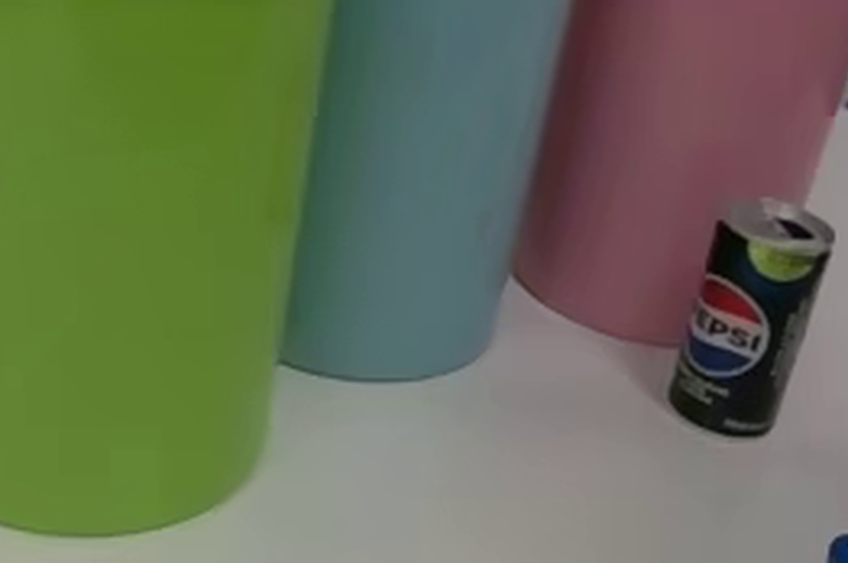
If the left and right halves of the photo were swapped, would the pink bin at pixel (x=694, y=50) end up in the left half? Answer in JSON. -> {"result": "yes"}
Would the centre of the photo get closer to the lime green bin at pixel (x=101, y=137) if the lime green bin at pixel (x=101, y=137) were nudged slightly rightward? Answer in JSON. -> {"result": "yes"}
